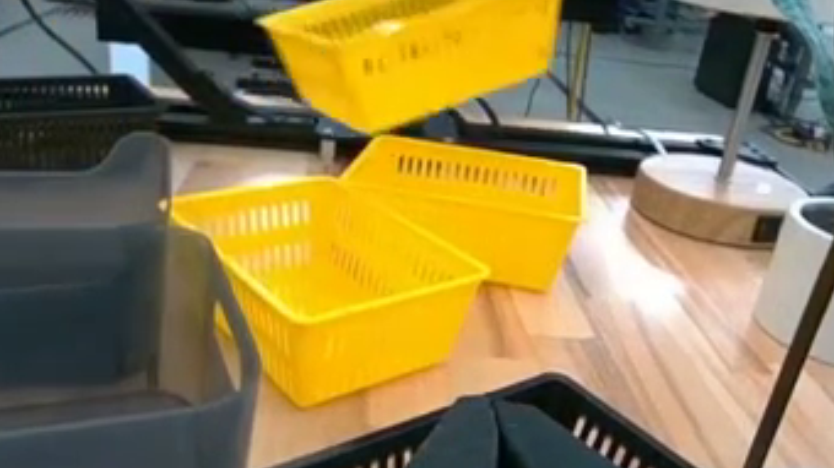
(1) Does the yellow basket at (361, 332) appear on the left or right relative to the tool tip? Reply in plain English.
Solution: For the yellow basket at (361, 332), it's left.
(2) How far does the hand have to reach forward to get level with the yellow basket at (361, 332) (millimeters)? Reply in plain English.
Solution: About 242 mm.
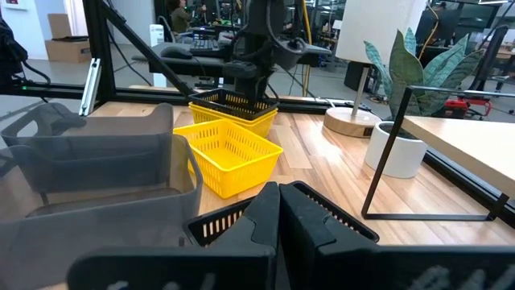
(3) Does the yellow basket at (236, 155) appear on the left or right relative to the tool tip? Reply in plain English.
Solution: For the yellow basket at (236, 155), it's left.
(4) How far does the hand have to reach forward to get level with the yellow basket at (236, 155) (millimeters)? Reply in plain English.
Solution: About 347 mm.
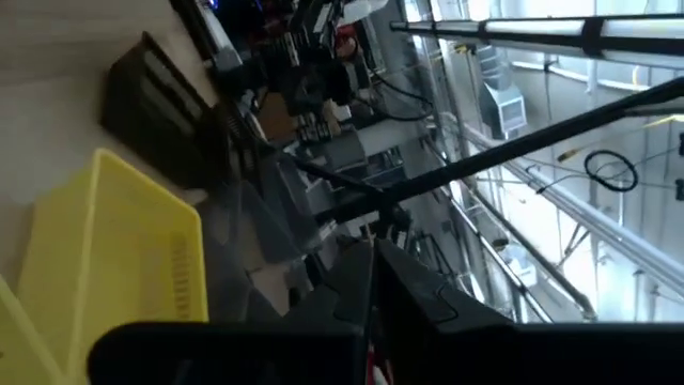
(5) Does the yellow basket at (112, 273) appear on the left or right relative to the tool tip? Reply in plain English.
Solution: For the yellow basket at (112, 273), it's left.
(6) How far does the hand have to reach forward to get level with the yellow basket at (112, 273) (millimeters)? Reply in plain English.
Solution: About 133 mm.
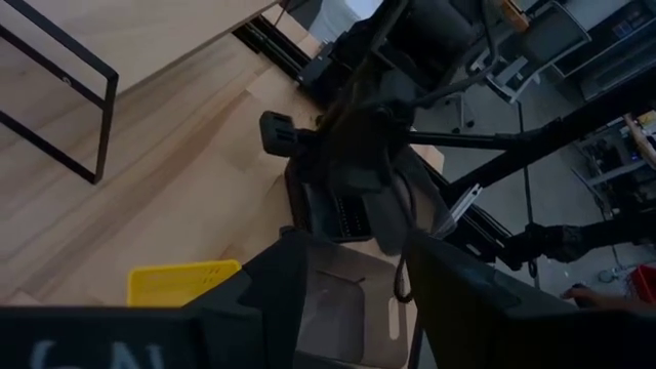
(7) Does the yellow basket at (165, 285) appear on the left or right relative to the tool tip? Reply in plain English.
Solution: For the yellow basket, it's left.
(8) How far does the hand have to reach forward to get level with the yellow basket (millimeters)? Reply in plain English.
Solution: About 209 mm.
